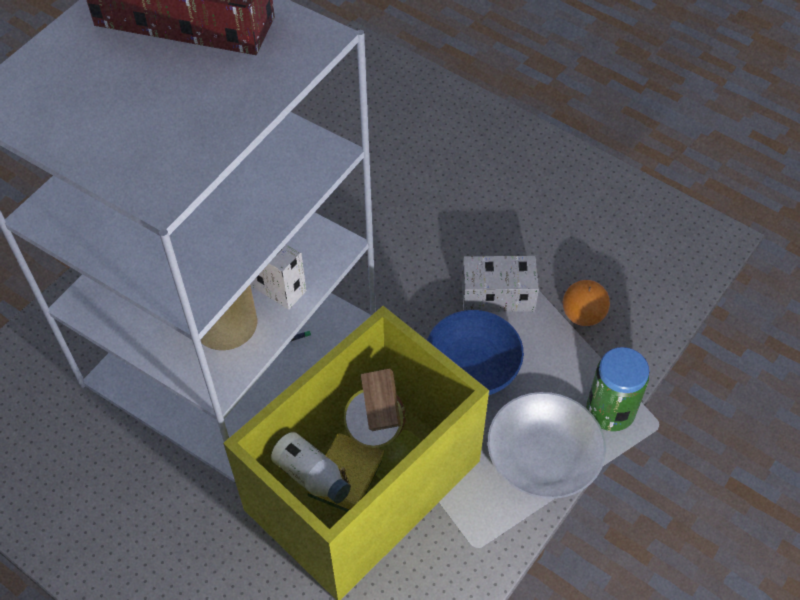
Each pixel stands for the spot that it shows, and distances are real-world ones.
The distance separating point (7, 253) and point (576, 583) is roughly 1.71 meters.
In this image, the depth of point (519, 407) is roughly 1.66 meters.
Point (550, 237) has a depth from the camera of 1.88 meters.
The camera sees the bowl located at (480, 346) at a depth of 1.75 meters.
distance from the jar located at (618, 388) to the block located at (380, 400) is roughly 0.35 meters
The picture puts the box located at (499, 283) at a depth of 1.74 meters.
